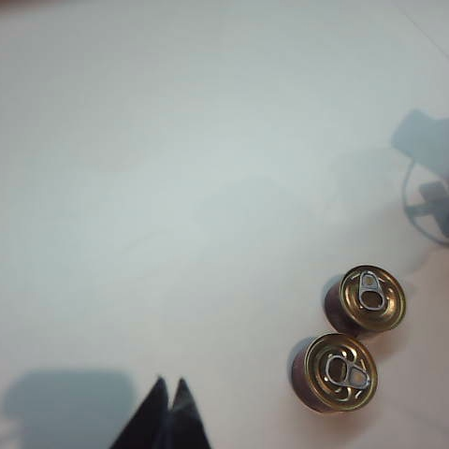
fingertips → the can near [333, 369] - 24.2 cm.
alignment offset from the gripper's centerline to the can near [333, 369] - 9.5 cm to the right and 16.0 cm down.
